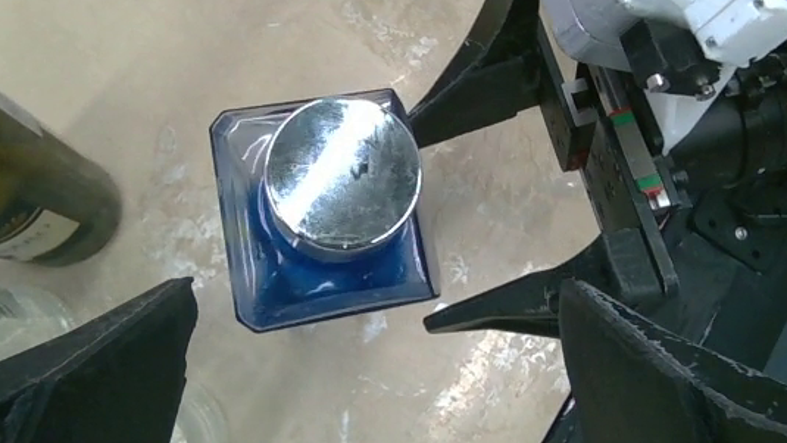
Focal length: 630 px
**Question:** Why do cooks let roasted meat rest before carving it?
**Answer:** Resting helps the meat hold on to its juices when it is cut.

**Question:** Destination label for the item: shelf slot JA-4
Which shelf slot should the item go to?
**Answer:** JA-4

**Question:** the silver cap at (x=343, y=180) how wide
**Answer:** 0.033 m.

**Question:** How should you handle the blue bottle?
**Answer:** Grip its glass sides gently, keeping it upright.

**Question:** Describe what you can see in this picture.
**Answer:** A blue square glass bottle with a shiny silver cap stands on a pale, worn surface, with black gripper fingers, another robotic gripper, a dark bottle and some clear glassware around it.

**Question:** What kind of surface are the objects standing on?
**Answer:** A pale beige, scuffed surface.

